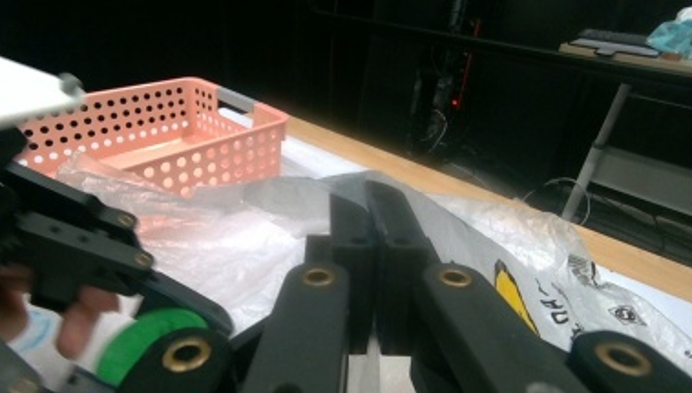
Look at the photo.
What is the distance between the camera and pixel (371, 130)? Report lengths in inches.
roughly 67.6 inches
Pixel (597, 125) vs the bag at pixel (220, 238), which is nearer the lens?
the bag at pixel (220, 238)
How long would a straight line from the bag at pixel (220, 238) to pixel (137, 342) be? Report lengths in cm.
roughly 18.5 centimeters
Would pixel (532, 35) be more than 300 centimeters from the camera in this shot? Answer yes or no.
no
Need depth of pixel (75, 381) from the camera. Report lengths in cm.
roughly 11.6 centimeters
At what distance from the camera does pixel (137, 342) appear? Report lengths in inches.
roughly 5.6 inches
